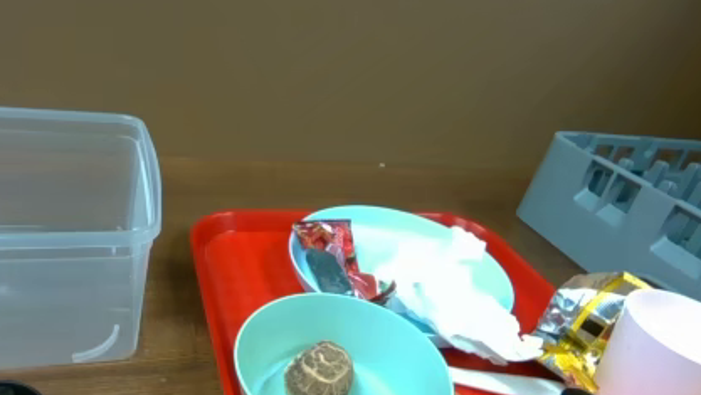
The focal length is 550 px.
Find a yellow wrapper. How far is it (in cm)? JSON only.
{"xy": [584, 308], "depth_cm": 36.8}
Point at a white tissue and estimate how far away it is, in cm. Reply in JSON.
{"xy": [437, 296], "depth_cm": 35.7}
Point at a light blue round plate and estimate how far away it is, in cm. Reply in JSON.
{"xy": [382, 224], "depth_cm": 51.7}
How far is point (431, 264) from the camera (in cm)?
39.7
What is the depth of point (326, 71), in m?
0.616
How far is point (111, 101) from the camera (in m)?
0.569
